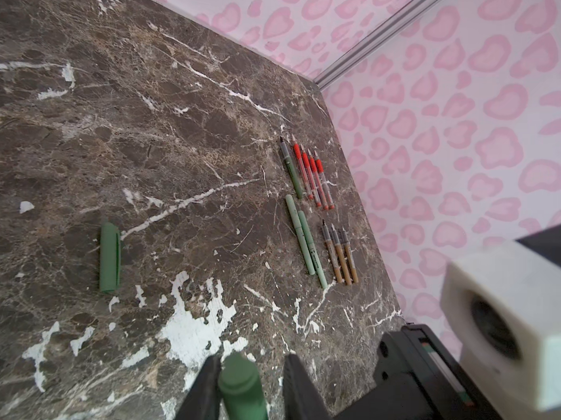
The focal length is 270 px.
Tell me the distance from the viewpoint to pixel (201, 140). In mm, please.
~372mm
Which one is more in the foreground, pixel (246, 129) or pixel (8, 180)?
pixel (8, 180)
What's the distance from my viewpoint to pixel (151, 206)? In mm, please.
~279mm
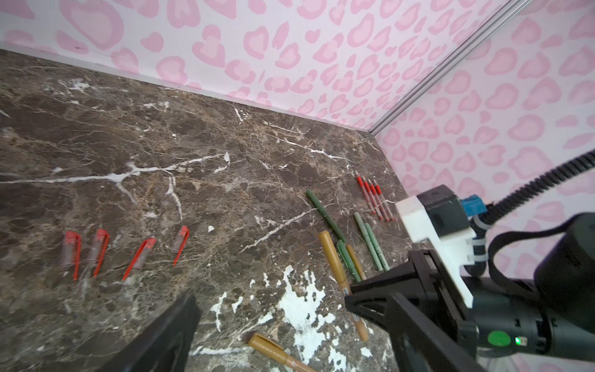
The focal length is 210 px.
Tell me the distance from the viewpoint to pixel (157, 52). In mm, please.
~398mm
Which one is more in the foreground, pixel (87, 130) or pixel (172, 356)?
pixel (172, 356)
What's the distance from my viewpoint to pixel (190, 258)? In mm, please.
~293mm
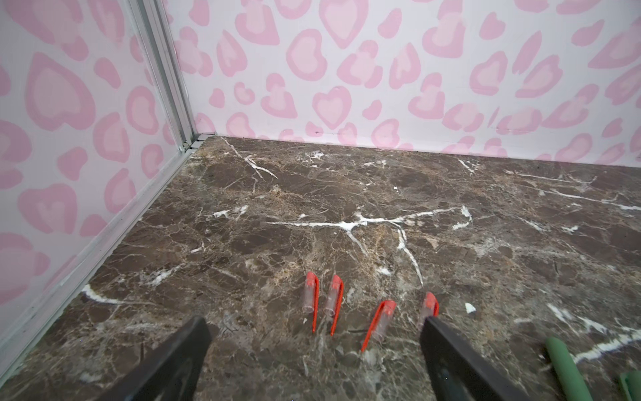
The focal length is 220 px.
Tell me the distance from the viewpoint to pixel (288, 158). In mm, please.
~390mm
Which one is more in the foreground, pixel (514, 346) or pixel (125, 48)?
pixel (514, 346)
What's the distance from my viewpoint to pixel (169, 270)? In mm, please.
~228mm
